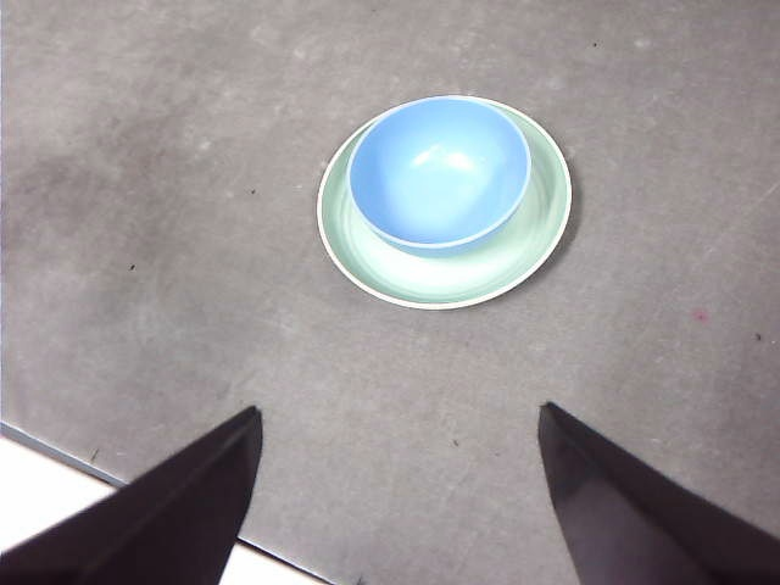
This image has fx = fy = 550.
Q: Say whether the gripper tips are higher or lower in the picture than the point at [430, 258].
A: lower
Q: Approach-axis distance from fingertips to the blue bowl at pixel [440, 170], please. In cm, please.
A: 37.9 cm
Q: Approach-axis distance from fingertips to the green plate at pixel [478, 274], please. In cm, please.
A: 29.8 cm
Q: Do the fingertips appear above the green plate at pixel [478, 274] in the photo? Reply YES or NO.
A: NO
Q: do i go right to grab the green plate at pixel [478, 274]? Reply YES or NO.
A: YES
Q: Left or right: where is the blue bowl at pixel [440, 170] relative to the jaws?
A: right
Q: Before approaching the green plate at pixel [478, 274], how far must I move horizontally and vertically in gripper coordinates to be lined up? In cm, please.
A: 6.1 cm right and 7.1 cm down
